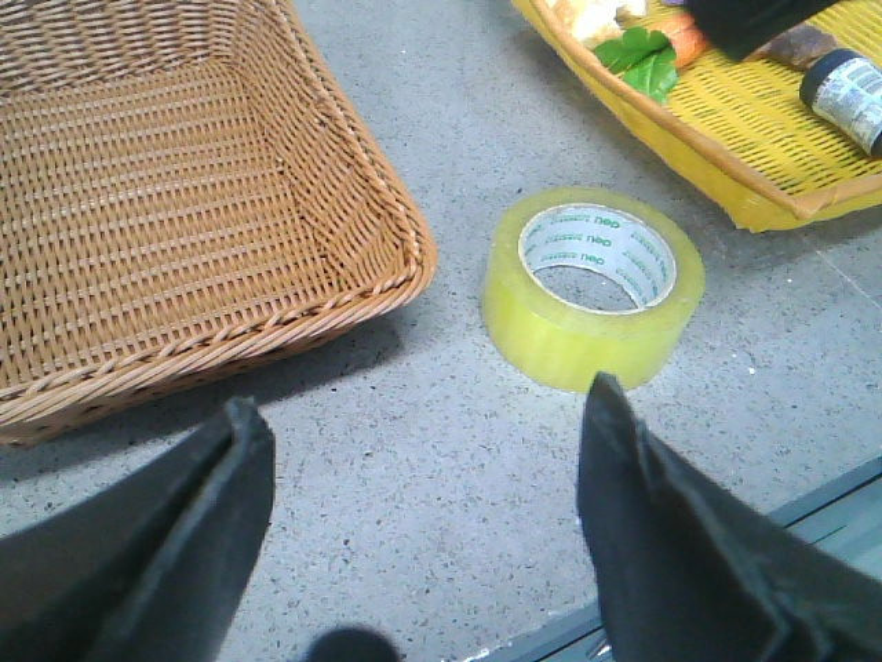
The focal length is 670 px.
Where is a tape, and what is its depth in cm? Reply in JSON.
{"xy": [604, 233], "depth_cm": 38.9}
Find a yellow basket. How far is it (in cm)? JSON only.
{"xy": [736, 131], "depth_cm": 50.6}
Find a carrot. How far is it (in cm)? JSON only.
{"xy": [681, 31], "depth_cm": 53.0}
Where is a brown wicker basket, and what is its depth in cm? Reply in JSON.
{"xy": [210, 217], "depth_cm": 40.0}
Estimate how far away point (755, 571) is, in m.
0.069
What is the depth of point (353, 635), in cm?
26.8
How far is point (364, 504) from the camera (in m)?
0.304
